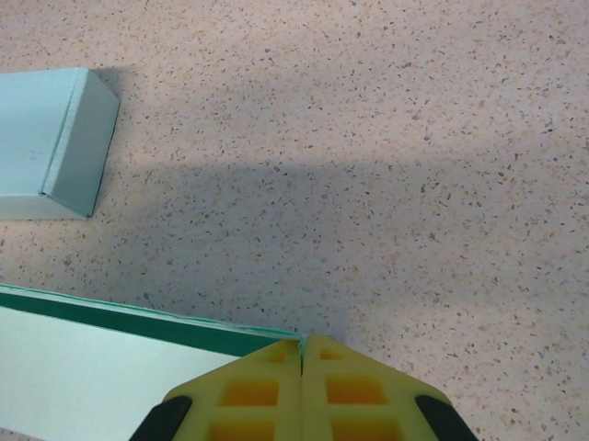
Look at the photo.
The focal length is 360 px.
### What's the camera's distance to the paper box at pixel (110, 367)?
About 12.3 cm

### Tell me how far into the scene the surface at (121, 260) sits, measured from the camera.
About 25.3 cm

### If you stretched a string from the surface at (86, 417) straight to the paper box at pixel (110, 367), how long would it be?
About 1.8 cm

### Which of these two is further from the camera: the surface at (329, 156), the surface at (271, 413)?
The surface at (329, 156)

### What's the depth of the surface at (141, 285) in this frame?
About 24.5 cm

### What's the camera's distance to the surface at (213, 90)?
About 28.4 cm

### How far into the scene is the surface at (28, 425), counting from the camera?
About 12.6 cm

